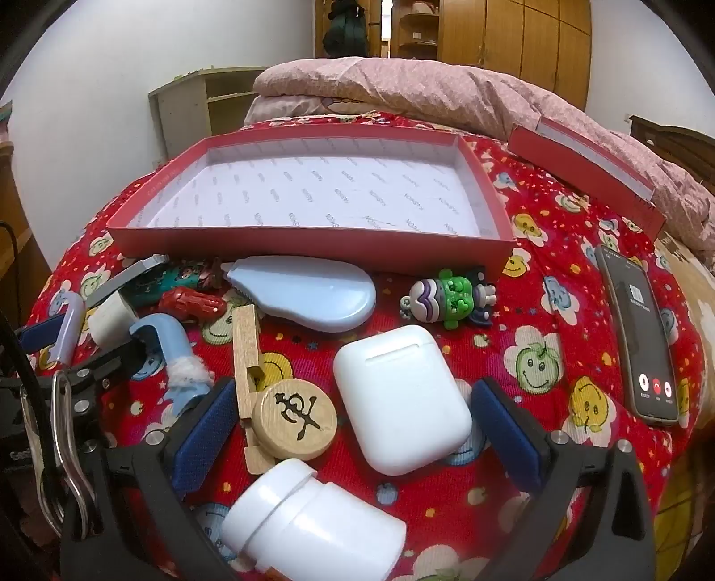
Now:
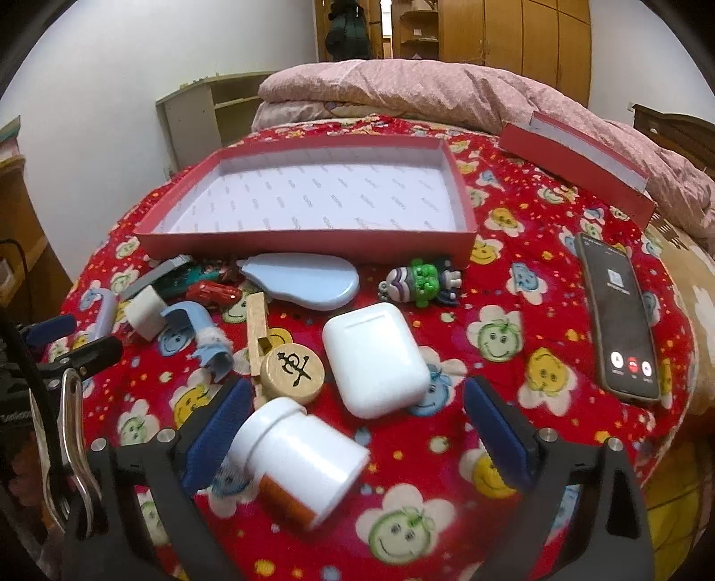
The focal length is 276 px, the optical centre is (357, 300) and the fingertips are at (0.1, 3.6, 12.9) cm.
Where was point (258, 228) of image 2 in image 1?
[248, 224]
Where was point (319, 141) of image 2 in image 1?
[320, 131]
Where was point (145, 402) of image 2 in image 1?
[113, 438]
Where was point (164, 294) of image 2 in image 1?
[134, 302]
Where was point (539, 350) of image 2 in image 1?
[582, 380]
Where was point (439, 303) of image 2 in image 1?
[470, 324]
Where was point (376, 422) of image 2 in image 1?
[404, 478]
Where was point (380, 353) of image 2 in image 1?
[412, 395]
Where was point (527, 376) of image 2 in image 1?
[570, 409]
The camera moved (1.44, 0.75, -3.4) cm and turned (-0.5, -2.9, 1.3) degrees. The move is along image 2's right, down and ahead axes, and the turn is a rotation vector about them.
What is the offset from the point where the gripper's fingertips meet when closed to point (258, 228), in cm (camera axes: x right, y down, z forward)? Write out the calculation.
Match in image 1: (248, 224)
Lens distortion: small
Corrected for the turn = (248, 224) rotated by (0.5, 2.9, -1.3) degrees = (262, 225)
Parallax in x = 262 - 258 = 4 px, too small to triangulate
Estimated depth ≈ 21.5 cm
Right of the camera ≈ -8.3 cm
Down from the camera ≈ -6.1 cm
Offset = (right, down, depth) - fingertips = (-8.3, -6.1, 21.5) - (0.1, 3.6, 12.9) = (-8.4, -9.7, 8.6) cm
Between the fingers? no
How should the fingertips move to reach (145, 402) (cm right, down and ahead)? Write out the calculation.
Match in image 1: (113, 438)
Lens distortion: too large to triangulate
Estimated depth ≈ 12.5 cm
Right of the camera ≈ -13.3 cm
Down from the camera ≈ 6.4 cm
Offset = (right, down, depth) - fingertips = (-13.3, 6.4, 12.5) - (0.1, 3.6, 12.9) = (-13.4, 2.8, -0.4) cm
Between the fingers? no
